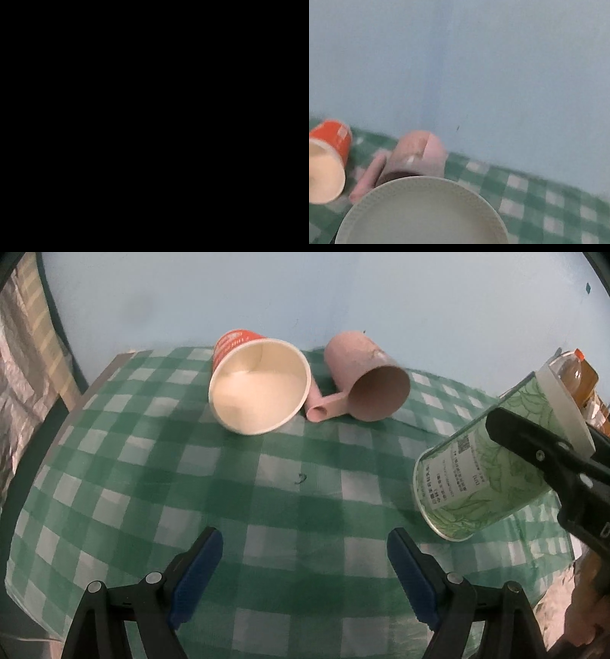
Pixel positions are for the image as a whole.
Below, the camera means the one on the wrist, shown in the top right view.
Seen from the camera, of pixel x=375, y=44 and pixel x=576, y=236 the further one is pixel x=375, y=44.
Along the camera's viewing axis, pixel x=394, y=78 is 359 mm out.
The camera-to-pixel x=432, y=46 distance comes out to 327 mm.
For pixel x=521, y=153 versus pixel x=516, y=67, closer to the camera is pixel x=516, y=67.
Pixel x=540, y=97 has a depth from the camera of 327 mm.
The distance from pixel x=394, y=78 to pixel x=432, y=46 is 83 mm.
